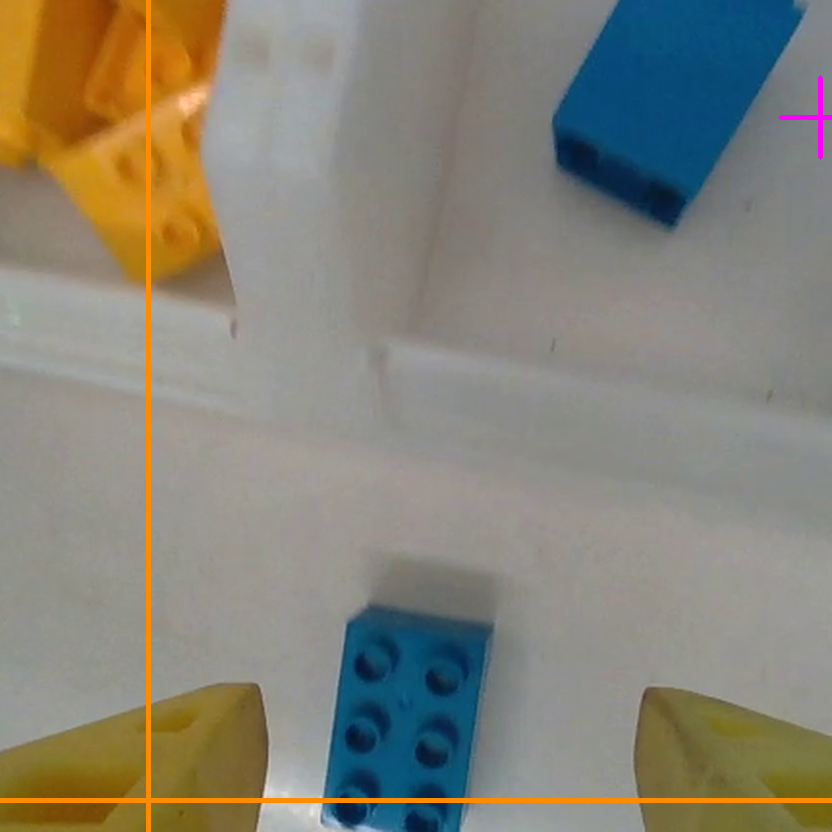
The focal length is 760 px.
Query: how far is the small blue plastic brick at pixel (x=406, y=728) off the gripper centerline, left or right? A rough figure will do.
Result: 1 centimeter to the left
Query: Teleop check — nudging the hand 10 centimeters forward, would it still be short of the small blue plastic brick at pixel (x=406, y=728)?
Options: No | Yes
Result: No
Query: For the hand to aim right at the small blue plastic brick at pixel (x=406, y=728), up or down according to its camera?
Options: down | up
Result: down
